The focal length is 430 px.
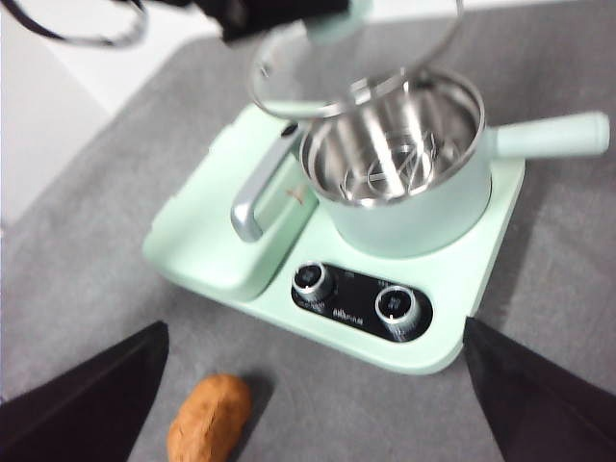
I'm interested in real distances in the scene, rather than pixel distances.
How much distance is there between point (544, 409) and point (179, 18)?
1118 millimetres

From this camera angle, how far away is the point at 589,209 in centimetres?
40.7

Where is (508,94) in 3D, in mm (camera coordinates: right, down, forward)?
(234, -163, 529)

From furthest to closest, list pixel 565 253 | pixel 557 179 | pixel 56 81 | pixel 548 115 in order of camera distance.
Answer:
pixel 56 81 → pixel 548 115 → pixel 557 179 → pixel 565 253

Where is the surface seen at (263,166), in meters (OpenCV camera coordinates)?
(-0.051, -0.061, 0.424)

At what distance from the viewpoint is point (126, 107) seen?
0.922 m

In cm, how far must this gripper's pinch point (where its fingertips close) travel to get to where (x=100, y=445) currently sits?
5.8

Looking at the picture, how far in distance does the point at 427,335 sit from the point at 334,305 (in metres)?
0.085

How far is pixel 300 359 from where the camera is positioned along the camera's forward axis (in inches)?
16.81

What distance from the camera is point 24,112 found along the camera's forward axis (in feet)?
4.446

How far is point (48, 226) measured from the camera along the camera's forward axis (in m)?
0.749

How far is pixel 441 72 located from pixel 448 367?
0.250 metres

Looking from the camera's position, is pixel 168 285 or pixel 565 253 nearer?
pixel 565 253

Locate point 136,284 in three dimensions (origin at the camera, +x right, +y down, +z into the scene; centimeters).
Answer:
(-23.9, 7.3, 58.1)

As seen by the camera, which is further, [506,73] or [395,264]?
[506,73]

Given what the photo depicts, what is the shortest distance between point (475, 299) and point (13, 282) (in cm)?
69.5

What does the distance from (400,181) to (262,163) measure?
0.140 meters

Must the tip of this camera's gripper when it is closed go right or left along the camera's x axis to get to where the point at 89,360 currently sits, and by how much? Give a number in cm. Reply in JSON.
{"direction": "left", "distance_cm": 5.2}

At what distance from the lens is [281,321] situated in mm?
400

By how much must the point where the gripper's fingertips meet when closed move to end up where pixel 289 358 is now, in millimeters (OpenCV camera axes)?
(-27, 99, 309)

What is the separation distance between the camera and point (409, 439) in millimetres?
350

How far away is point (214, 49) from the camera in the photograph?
3.068 feet

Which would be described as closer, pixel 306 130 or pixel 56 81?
pixel 306 130

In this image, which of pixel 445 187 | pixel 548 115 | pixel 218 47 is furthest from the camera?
pixel 218 47

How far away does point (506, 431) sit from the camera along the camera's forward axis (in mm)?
100

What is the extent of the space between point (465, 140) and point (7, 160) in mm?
1471

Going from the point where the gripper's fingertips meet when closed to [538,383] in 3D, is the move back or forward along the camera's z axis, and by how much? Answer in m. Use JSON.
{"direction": "back", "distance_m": 0.037}
